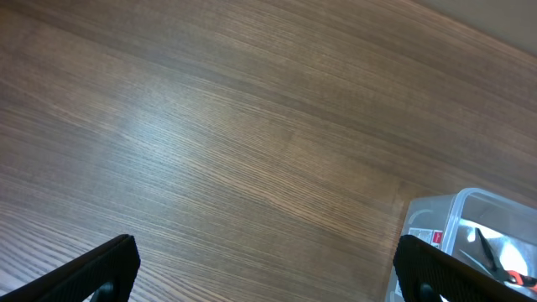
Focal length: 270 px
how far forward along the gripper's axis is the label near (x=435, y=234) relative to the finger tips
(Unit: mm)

It's 150 millimetres.

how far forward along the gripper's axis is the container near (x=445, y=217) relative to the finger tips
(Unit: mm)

It's 153 millimetres.

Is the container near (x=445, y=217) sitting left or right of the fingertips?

Right, I think.

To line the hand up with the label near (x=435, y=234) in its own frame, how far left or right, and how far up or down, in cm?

Move 17.8 centimetres to the right and 13.4 centimetres down.

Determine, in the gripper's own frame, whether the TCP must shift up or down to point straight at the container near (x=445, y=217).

The gripper should go down.

